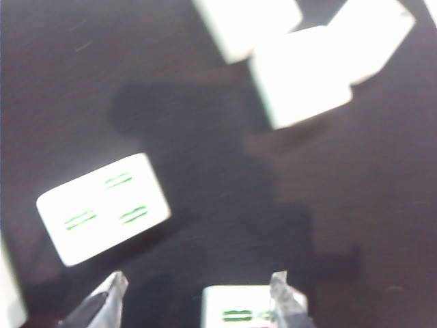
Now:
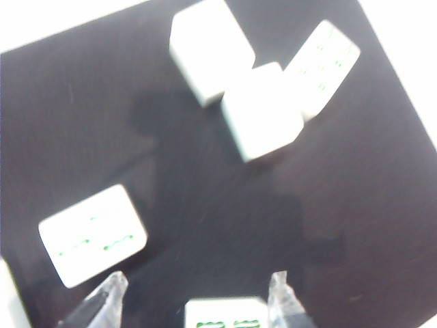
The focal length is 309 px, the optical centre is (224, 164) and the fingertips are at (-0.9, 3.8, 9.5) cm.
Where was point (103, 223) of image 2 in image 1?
[115, 194]
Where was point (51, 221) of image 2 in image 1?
[53, 192]
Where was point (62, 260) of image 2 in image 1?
[63, 239]
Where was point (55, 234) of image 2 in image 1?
[57, 207]
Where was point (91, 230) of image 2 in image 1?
[99, 203]
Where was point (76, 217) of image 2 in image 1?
[82, 188]
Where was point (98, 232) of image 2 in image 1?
[108, 205]
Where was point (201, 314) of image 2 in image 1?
[221, 301]
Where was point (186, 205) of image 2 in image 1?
[207, 177]
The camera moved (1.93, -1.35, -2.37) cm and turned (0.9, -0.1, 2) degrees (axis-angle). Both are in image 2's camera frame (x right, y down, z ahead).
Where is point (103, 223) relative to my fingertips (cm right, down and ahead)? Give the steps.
Match in image 1: (115, 194)
Lens distortion: small
Without the rotation = (115, 194) rotated by (-0.9, 0.1, -2) degrees = (117, 203)
Parallax in y = 203 - 223 = -20 px
Pixels from centre = 203 - 164 = 39 px
Depth = (focal length * move down - pixels from centre * move ahead) / parallax = (309 * (-1.35) - 39 * (-2.37)) / (-20) = (-417.15 - (-92.43)) / (-20) = -324.72 / (-20) = 16.2 cm
Right of the camera = (x - centre x) * depth / focal length = (103 - 224) * 16.2 / 309 = -6.3 cm
Down from the camera = (y - centre y) * depth / focal length = (223 - 164) * 16.2 / 309 = 3.1 cm
Offset = (right, down, depth) - fingertips = (-6.3, 3.1, 16.2) - (-0.9, 3.8, 9.5) = (-5.4, -0.7, 6.7) cm
Is that point where the fingertips would close? no
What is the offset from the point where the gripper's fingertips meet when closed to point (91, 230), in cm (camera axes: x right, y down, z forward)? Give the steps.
Match in image 1: (99, 203)
Lens distortion: small
Without the rotation = (99, 203) rotated by (-0.9, 0.1, -2) degrees = (101, 212)
Parallax in y = 212 - 230 = -18 px
Pixels from centre = 212 - 164 = 48 px
Depth = (focal length * move down - pixels from centre * move ahead) / parallax = (309 * (-1.35) - 48 * (-2.37)) / (-18) = (-417.15 - (-113.76)) / (-18) = -303.39 / (-18) = 16.9 cm
Right of the camera = (x - centre x) * depth / focal length = (91 - 224) * 16.9 / 309 = -7.3 cm
Down from the camera = (y - centre y) * depth / focal length = (230 - 164) * 16.9 / 309 = 3.6 cm
Offset = (right, down, depth) - fingertips = (-7.3, 3.6, 16.9) - (-0.9, 3.8, 9.5) = (-6.4, -0.2, 7.4) cm
Is that point where the fingertips would close? no
